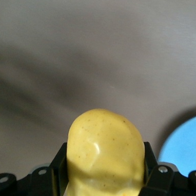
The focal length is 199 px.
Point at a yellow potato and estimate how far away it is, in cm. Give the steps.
Location: (104, 157)
Endpoints: (66, 155), (144, 155)
Size in the image = 144 − 66 = 78 px
Real size ≈ 5.2 cm
Distance = focal length × real size / size in the image = 199 × 5.2 / 78 = 13.3 cm
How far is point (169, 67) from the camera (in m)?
0.31
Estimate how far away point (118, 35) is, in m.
0.30
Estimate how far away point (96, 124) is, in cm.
13.2
